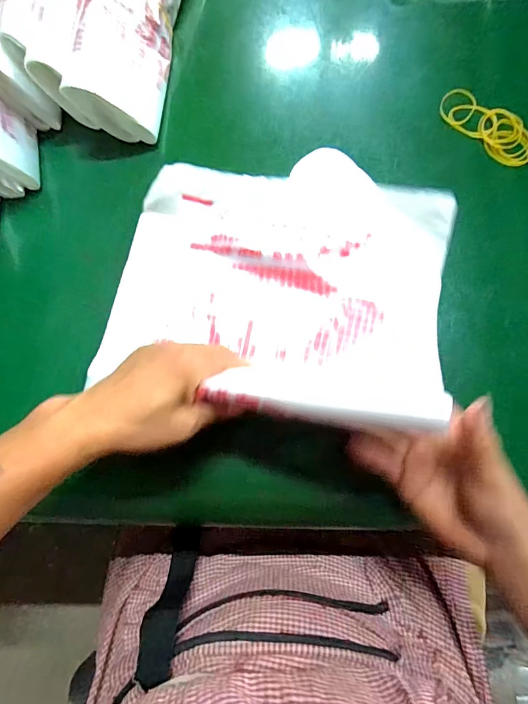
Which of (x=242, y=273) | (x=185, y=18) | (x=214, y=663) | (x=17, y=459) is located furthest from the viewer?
(x=185, y=18)

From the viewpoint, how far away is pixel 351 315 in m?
0.348

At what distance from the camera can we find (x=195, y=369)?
0.870 feet

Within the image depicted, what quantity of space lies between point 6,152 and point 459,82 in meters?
0.482

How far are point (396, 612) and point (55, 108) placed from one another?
2.040 ft

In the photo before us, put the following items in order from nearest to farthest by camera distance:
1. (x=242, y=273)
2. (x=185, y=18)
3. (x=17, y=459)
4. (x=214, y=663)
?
1. (x=17, y=459)
2. (x=214, y=663)
3. (x=242, y=273)
4. (x=185, y=18)

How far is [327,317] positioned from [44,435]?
231mm

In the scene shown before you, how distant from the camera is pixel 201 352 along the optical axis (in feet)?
0.885

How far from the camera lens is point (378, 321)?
354 millimetres

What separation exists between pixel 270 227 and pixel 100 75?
225 millimetres

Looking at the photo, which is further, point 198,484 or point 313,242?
point 198,484

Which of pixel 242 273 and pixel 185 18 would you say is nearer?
pixel 242 273

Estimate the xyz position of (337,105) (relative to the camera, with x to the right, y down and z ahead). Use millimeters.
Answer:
(79, -267, 425)

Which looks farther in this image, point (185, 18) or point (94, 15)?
point (185, 18)

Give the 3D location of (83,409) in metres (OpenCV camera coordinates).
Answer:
(-0.114, 0.036, 0.249)

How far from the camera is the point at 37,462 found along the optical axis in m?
0.228

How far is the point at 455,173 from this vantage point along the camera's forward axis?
1.330ft

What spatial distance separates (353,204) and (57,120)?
1.115 feet

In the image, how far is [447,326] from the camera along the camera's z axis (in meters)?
0.365

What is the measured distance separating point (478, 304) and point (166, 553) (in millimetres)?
423

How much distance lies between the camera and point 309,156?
1.345ft

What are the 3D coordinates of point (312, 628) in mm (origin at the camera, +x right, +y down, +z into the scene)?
(40, 228, 324)

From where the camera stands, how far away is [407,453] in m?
0.308
